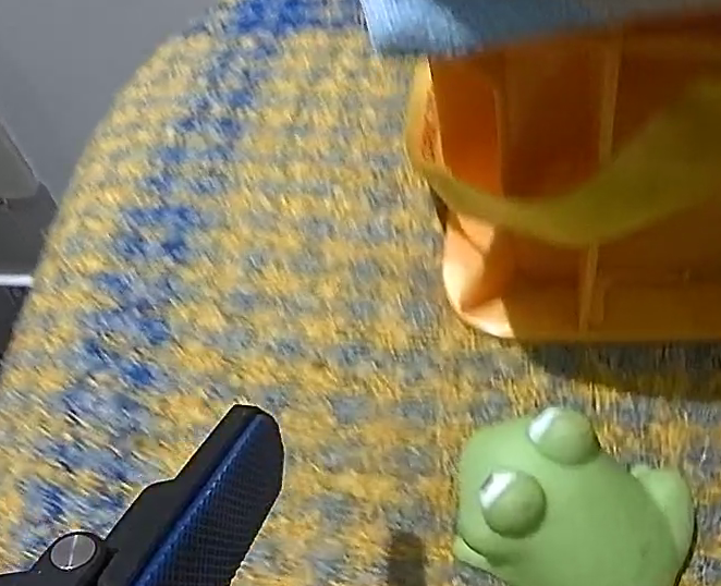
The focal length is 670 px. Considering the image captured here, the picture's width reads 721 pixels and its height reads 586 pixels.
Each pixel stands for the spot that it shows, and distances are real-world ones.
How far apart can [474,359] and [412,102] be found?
0.371 feet

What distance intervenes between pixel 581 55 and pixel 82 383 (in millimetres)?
189

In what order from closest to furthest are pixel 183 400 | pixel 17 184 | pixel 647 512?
1. pixel 647 512
2. pixel 183 400
3. pixel 17 184

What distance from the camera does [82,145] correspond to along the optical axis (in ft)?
1.98

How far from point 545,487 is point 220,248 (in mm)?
147

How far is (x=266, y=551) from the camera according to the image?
6.92 inches

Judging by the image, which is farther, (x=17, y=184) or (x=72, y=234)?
(x=17, y=184)

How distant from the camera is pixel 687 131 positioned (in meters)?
0.11

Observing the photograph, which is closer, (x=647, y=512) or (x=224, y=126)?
(x=647, y=512)

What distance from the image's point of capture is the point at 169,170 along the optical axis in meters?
0.27

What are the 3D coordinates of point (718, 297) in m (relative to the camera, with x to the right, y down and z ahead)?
(0.104, 0.003, 0.176)

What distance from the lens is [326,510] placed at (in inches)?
7.06

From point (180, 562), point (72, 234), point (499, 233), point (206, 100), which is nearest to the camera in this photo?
point (180, 562)

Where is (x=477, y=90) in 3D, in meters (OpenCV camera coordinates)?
(0.027, -0.048, 0.152)

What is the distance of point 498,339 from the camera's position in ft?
0.64

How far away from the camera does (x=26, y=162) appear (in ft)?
2.09

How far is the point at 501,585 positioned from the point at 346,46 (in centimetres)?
22.9

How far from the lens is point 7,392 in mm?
225

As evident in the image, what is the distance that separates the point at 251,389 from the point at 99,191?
123 mm

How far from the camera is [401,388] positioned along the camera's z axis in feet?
0.64

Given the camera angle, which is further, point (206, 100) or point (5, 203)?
point (5, 203)

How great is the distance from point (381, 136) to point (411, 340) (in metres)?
0.09

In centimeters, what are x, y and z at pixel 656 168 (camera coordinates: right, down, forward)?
(5.7, -2.4, 11.9)
